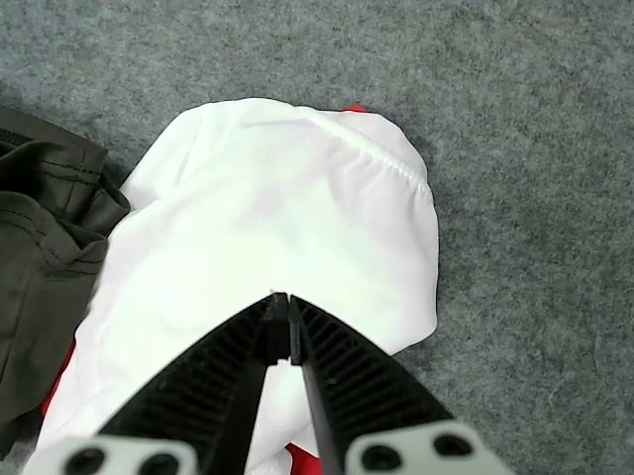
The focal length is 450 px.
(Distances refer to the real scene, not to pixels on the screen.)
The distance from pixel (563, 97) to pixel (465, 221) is 82 millimeters.
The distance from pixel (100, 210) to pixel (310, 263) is 117 millimeters.
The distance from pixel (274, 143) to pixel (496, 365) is 166 millimeters.
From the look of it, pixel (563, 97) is 238 millimeters from the camera.
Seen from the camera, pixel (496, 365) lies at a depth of 243 millimeters.
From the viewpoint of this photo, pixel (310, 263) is 202 millimeters away.
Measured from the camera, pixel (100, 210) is 235 millimeters away.
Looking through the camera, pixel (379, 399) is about 88 millimeters away.
